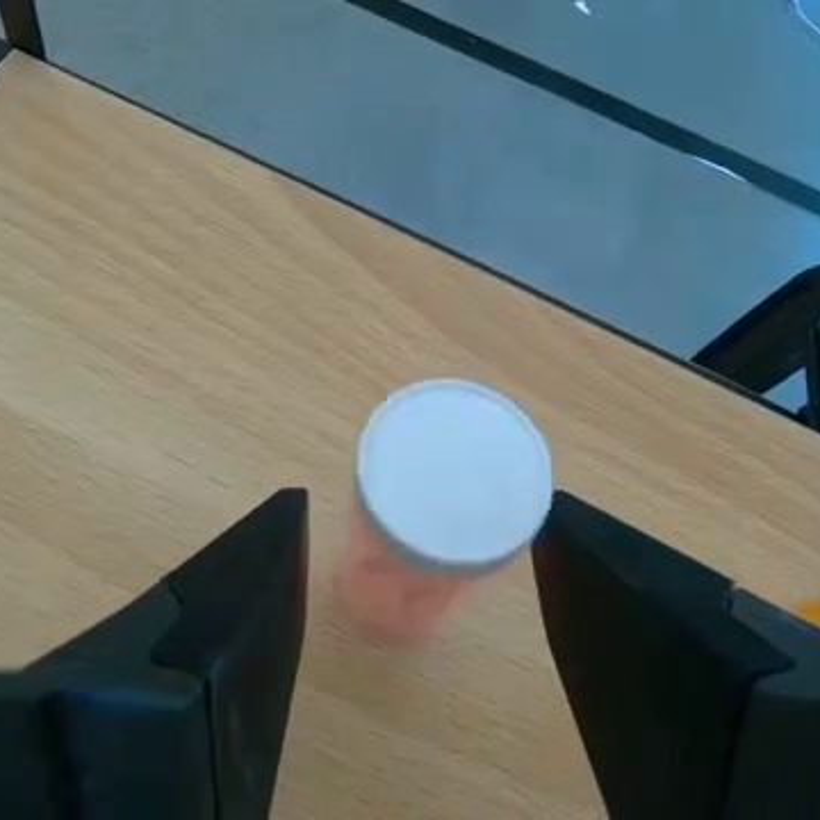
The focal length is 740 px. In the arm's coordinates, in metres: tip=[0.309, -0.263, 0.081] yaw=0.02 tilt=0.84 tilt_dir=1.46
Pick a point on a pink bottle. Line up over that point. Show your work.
Pink bottle: at (436, 506)
Spot straight below the gripper: (422, 533)
Gap right in the image ≈ -0.002 m
Gap up in the image ≈ -0.002 m
Image right, in the arm's axes = (cos(yaw), sin(yaw)) = (cos(0.02), sin(0.02)) = (1.000, 0.020)
Image up, in the arm's axes = (-sin(yaw), cos(yaw)) = (-0.020, 1.000)
Move = gap right × image right + gap up × image up = -0.002 × (1.000, 0.020) + (-0.002) × (-0.020, 1.000) = (-0.002, -0.002) m
Target = tip + move = (0.309, -0.263) + (-0.002, -0.002) = (0.307, -0.265) m
Length of the move = √((-0.002)² + (-0.002)²) = 0.003 m
Lined up to begin with (within 0.02 m)? 0.003 < 0.02, so yes
